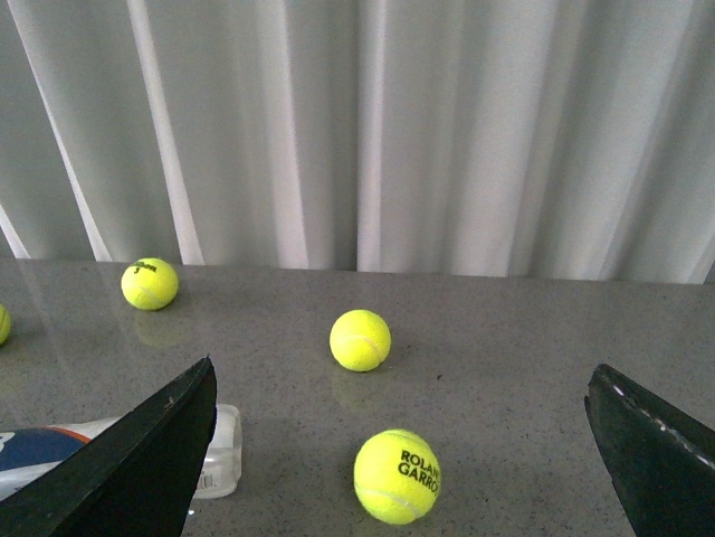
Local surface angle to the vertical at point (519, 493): 90°
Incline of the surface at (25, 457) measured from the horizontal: 18°
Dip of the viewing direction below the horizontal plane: 28°
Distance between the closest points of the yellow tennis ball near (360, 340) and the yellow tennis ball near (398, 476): 5 inches
